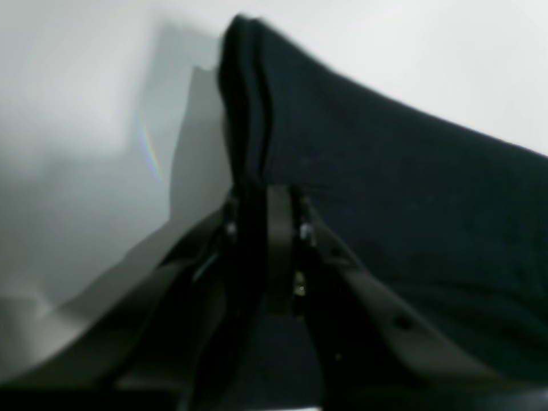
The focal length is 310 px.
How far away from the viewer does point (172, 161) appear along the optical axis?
161mm

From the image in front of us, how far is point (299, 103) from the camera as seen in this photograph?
0.153 metres

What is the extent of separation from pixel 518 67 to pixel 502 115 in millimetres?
44

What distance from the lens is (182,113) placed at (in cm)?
16.7

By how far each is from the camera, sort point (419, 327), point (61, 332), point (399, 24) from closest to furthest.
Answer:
point (419, 327)
point (61, 332)
point (399, 24)

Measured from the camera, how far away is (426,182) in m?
0.171

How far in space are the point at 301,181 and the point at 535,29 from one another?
23.8 centimetres

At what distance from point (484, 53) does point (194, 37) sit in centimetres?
20.0

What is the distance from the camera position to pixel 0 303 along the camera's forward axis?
134 mm

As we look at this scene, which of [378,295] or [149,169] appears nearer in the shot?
[378,295]

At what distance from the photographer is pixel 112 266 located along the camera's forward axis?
0.483 ft

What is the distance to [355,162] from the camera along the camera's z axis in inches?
6.33

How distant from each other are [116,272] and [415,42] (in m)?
0.231

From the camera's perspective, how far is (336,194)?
0.155 metres

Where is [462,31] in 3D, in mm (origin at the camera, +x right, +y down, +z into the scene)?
(133, -123, 223)

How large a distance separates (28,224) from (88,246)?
30 millimetres

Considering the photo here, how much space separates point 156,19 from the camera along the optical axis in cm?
17.3

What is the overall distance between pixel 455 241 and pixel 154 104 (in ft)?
0.586

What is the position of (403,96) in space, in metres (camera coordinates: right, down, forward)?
(0.082, -0.069, 0.201)

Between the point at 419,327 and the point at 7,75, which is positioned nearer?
the point at 419,327

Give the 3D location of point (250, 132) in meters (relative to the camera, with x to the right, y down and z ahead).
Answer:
(-0.011, -0.033, 0.140)

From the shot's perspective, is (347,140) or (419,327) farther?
(347,140)

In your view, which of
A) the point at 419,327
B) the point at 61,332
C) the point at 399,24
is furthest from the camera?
the point at 399,24
